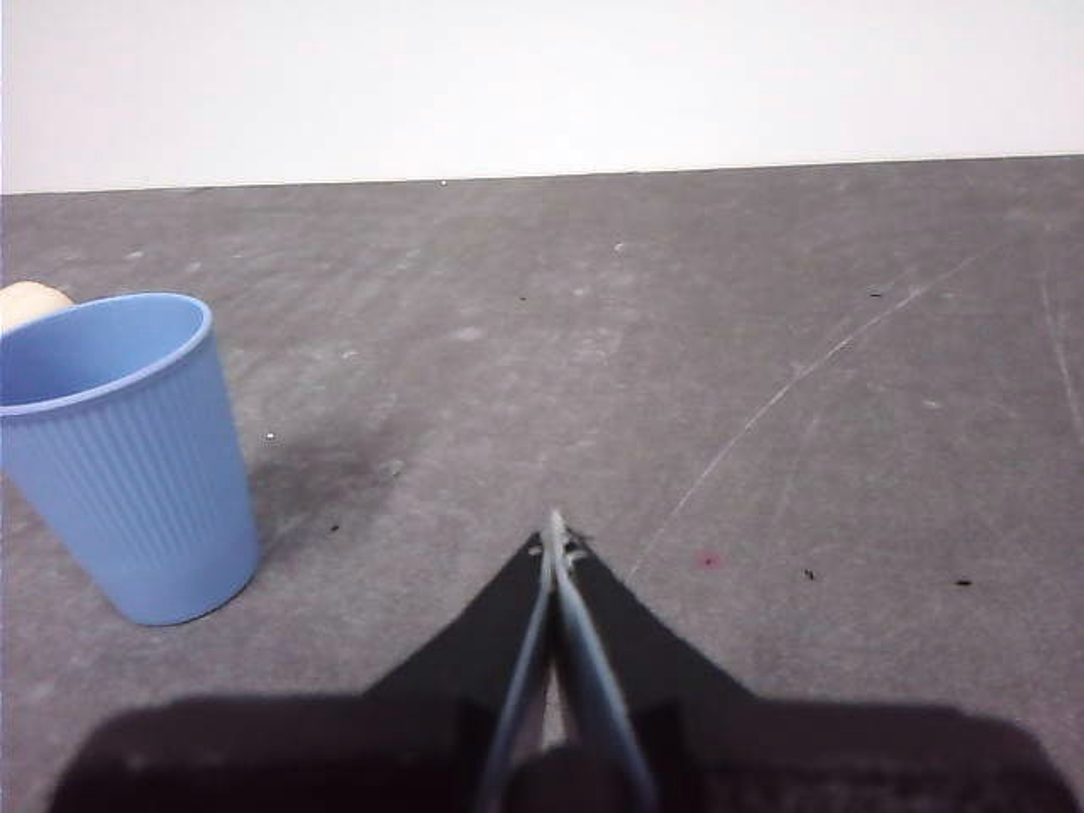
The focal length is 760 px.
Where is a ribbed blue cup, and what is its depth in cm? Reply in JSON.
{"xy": [119, 439], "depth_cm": 24.3}
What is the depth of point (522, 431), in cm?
37.9
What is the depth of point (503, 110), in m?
0.720
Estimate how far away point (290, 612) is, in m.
0.292
